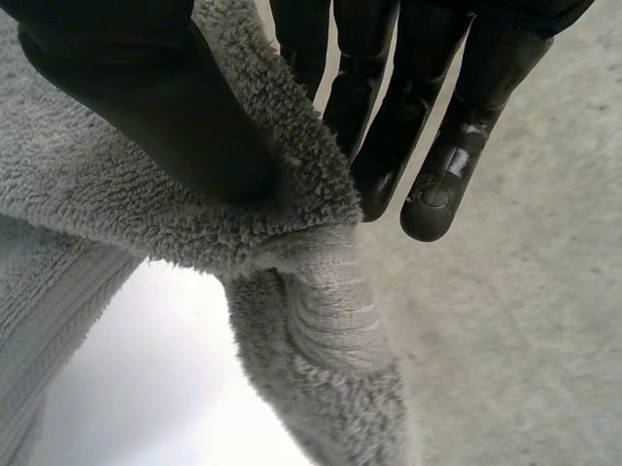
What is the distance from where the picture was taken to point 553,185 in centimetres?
60.9

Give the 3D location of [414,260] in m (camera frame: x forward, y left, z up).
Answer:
(0.721, -0.201, -0.058)

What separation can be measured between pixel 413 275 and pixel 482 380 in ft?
0.707

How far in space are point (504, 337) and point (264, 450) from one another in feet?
1.427

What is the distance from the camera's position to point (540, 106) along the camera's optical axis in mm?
615

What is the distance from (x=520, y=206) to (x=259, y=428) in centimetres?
53.0

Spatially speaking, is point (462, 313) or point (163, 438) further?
point (462, 313)

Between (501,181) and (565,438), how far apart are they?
0.429 meters

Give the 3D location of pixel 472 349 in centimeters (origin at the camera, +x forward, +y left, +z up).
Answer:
(67.4, -29.3, -21.1)

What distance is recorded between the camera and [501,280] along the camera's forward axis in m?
0.650

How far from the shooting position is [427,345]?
2.339ft

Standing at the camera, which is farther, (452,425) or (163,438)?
(452,425)

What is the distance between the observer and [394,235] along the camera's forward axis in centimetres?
73.9

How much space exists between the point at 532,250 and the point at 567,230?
5.9 cm

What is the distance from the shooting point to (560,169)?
0.603 m

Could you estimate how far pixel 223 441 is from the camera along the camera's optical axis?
0.452 metres

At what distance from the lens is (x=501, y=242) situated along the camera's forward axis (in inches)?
25.49

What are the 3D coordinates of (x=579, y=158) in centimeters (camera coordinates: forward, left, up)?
(59.0, -42.4, 11.1)

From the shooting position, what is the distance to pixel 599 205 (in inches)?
22.81

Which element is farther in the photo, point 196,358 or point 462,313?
point 462,313

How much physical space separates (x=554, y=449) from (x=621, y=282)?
0.292 m
